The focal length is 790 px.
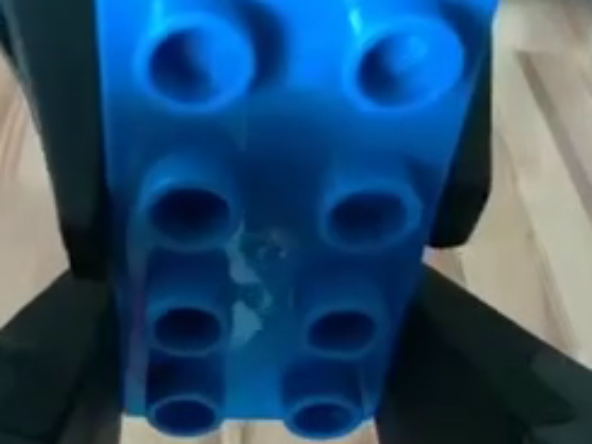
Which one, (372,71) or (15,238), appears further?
(15,238)

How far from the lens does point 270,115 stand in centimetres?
7.2

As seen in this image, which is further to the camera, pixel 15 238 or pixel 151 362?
pixel 15 238

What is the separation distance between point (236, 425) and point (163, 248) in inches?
10.86

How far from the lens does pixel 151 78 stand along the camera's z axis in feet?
0.21

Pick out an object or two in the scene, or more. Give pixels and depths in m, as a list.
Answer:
- bright blue studded plastic brick (294, 146): 0.075 m

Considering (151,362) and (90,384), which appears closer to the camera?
(90,384)

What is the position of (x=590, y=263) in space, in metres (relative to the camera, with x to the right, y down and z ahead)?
(0.158, 0.021, 0.462)

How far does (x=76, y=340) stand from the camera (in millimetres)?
74

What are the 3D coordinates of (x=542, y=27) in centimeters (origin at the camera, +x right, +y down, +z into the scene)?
(18.1, -14.6, 60.9)

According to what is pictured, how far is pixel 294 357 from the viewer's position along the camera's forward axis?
0.10m

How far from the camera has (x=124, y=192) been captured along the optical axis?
0.252 feet

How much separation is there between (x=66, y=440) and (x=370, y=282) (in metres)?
0.04

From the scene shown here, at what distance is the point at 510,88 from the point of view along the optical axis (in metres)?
0.55

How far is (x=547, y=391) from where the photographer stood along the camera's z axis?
2.89 inches

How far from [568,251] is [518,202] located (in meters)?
0.04

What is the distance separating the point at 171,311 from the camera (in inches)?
3.51
